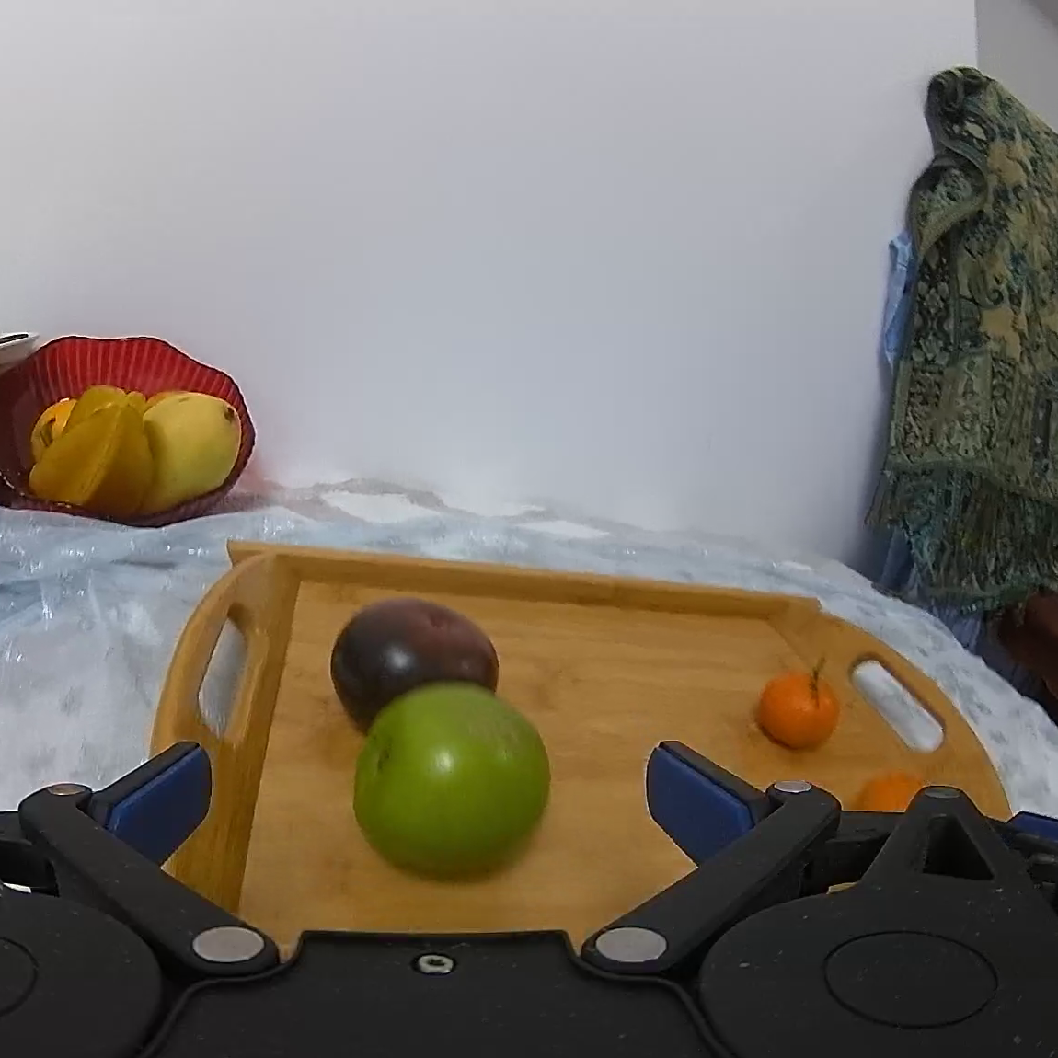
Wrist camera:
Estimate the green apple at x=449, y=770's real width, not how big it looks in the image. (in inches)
The width across the green apple at x=449, y=770 works out to 2.3 inches.

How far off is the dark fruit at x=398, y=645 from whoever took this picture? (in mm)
The dark fruit at x=398, y=645 has a depth from the camera of 251 millimeters.

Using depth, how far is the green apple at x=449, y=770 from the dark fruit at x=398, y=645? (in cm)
The 3D distance between the green apple at x=449, y=770 and the dark fruit at x=398, y=645 comes to 7.5 centimeters.

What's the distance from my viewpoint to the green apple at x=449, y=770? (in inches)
The green apple at x=449, y=770 has a depth from the camera of 7.2 inches.

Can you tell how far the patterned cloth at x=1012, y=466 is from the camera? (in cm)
The camera sees the patterned cloth at x=1012, y=466 at a depth of 59.5 centimeters.

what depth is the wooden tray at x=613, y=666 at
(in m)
The z-distance from the camera to the wooden tray at x=613, y=666 is 0.342 meters.

